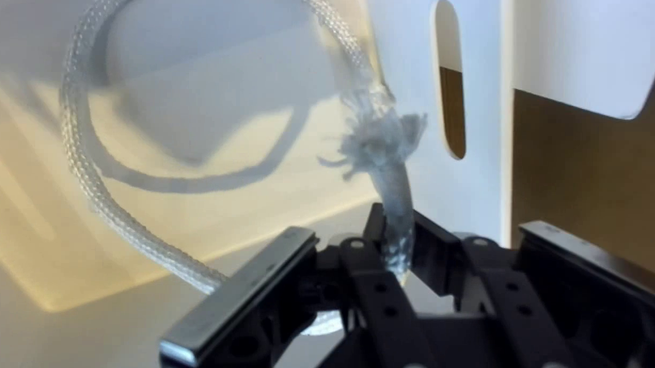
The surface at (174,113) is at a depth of 30 centimetres.
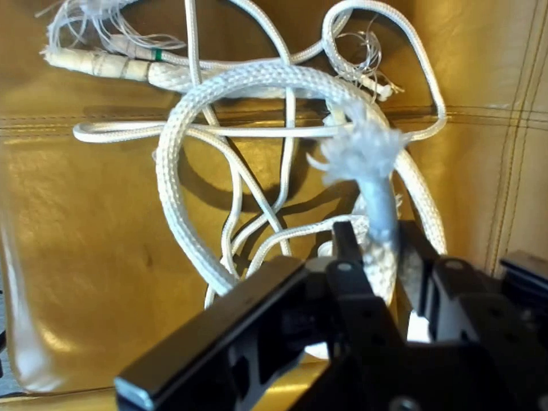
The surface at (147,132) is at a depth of 31 centimetres.
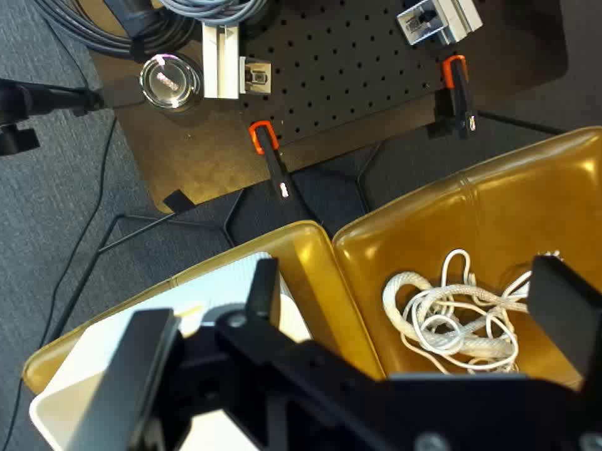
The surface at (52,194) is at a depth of 129 centimetres.
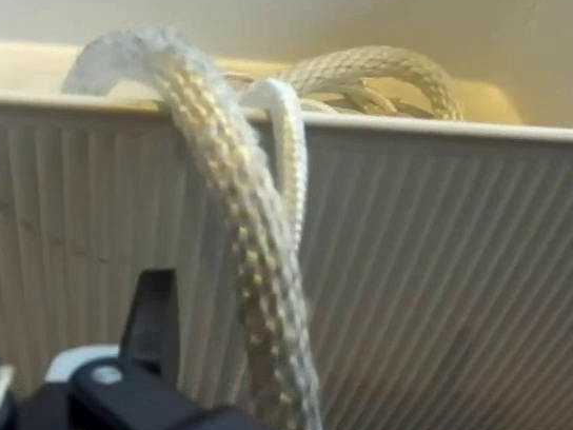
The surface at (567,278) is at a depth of 25 centimetres.
